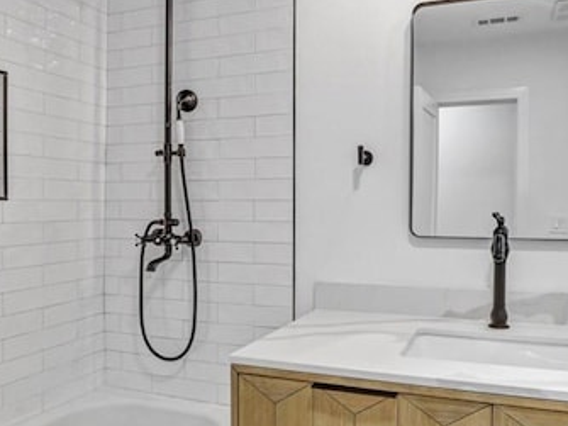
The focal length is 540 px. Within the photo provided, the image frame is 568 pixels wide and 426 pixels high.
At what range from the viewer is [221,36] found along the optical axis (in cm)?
222

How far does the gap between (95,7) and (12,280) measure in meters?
1.21

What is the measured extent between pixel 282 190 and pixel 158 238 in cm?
55

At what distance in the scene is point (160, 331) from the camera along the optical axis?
2389mm

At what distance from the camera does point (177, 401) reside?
2321 mm

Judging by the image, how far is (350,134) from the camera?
6.54 ft

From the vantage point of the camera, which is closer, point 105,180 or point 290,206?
point 290,206

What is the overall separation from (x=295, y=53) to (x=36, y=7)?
3.33 feet

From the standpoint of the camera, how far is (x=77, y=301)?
7.88 ft

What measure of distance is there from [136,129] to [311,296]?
3.51 ft

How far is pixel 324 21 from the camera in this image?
203 centimetres

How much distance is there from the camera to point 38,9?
2203mm

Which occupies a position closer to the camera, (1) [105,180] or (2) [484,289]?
(2) [484,289]

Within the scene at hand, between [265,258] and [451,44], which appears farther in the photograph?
[265,258]

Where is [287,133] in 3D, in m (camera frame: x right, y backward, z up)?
(0.02, -2.10, 0.31)

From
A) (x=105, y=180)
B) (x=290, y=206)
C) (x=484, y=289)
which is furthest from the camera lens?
(x=105, y=180)

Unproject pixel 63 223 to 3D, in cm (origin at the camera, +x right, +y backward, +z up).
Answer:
(-90, -233, -4)

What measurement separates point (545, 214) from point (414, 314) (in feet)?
1.83

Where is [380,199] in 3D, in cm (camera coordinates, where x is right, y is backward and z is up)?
(36, -194, 5)

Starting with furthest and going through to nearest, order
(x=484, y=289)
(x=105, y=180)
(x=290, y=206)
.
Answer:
(x=105, y=180) > (x=290, y=206) > (x=484, y=289)

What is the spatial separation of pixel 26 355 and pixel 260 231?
101cm

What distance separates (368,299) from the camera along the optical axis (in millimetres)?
1943

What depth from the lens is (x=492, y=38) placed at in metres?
1.77
